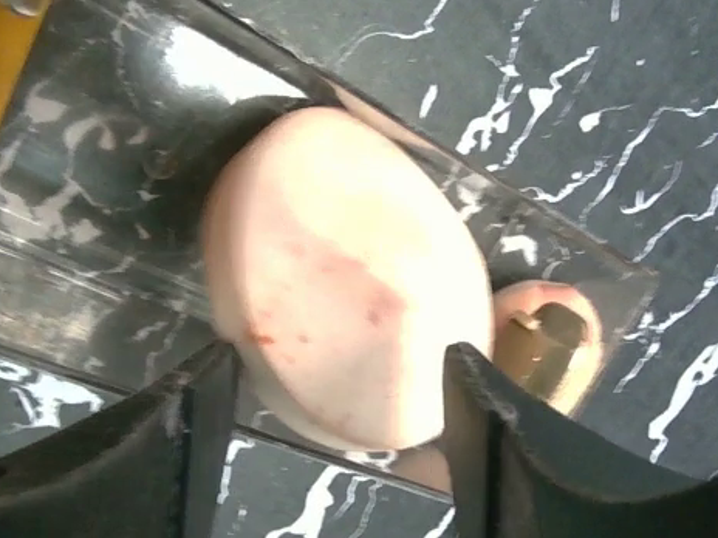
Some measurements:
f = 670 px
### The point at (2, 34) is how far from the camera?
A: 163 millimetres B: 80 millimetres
A: 163 millimetres

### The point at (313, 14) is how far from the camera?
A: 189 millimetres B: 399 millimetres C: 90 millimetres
A: 189 millimetres

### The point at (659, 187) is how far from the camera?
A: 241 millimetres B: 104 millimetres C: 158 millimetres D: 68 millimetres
A: 241 millimetres

